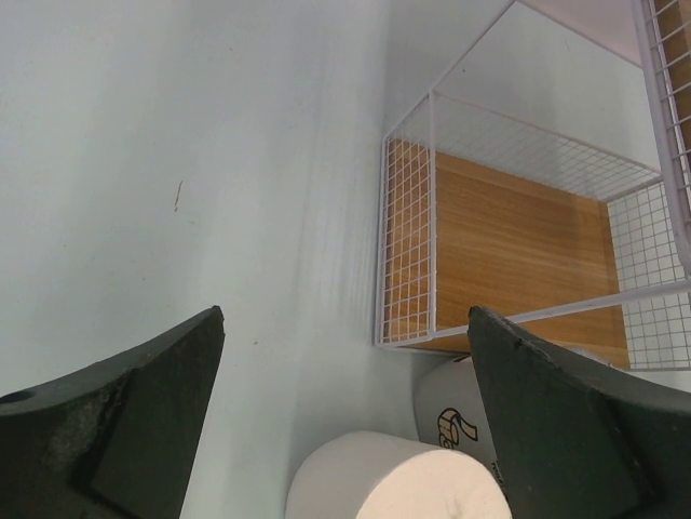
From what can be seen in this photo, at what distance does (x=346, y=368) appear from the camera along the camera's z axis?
0.33 metres

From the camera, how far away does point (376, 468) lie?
23.0 cm

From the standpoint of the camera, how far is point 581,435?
77 millimetres

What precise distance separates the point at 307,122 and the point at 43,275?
0.772 ft

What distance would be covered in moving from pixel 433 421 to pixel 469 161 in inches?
10.14

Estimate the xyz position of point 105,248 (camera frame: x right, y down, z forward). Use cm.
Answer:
(-16.9, -1.0, 28.9)

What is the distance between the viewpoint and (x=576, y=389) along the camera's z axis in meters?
0.08

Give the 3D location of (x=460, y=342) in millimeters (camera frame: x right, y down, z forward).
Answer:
(97, 69, 366)

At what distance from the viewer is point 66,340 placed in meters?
0.27

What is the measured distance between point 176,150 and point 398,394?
26.2 cm

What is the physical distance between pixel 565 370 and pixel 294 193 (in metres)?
0.29

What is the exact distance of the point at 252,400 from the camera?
301mm

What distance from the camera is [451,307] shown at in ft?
1.22

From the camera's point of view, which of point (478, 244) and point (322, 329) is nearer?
point (322, 329)

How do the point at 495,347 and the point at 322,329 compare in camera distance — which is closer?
the point at 495,347

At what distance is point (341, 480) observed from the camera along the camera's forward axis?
24.0 cm

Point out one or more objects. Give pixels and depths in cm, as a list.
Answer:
- printed grey roll (448, 406): 30.6 cm
- white roll (394, 480): 22.3 cm

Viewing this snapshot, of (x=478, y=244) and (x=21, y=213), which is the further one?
(x=478, y=244)
